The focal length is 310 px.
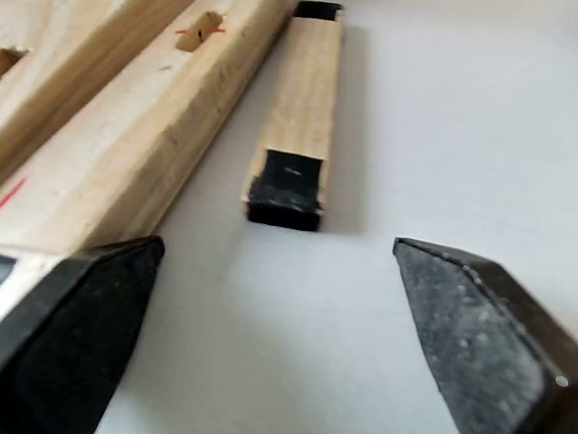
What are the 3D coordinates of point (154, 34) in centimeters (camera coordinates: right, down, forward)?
(-6.0, -8.2, 13.9)

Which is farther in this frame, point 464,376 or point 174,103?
point 174,103

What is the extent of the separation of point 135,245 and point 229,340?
3.8 centimetres

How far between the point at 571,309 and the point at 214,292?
114mm

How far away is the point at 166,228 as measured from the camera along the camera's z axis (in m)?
0.108

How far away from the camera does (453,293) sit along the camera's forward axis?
0.230ft

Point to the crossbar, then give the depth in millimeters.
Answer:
[304,109], 130 millimeters

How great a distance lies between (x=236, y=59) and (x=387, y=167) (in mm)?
78

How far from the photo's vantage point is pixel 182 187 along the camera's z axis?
0.119 meters

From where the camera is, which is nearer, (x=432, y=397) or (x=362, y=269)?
(x=432, y=397)

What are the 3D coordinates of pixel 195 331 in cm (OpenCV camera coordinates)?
(-2.8, 3.4, 8.8)

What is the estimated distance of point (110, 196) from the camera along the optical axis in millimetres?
84

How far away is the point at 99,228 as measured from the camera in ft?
0.262

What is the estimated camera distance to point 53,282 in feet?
0.196

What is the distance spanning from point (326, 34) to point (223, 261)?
0.135 m

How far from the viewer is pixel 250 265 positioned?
10.1 centimetres

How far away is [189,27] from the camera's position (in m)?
0.137
